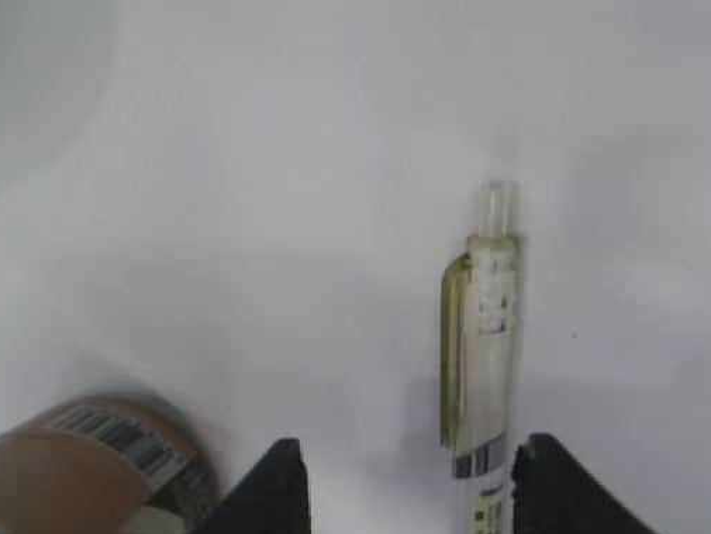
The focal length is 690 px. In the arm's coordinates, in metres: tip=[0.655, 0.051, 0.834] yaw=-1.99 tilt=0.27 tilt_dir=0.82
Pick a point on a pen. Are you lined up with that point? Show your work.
Pen: pixel (480, 409)
Spot straight below the gripper: (439, 386)
Error right in the image ≈ 0.009 m
Error up in the image ≈ -0.004 m
Image right, in the arm's axes = (cos(yaw), sin(yaw)) = (cos(-1.99), sin(-1.99)) = (-0.407, -0.913)
Image up, in the arm's axes = (-sin(yaw), cos(yaw)) = (0.913, -0.407)
Move = error right × image right + error up × image up = 0.009 × (-0.407, -0.913) + (-0.004) × (0.913, -0.407) = (-0.007, -0.007) m
Target = tip + move = (0.655, 0.051) + (-0.007, -0.007) = (0.648, 0.044) m
Length of the move = √((-0.007)² + (-0.007)²) = 0.010 m
Lined up (within 0.02 m)? 0.010 < 0.02, so yes
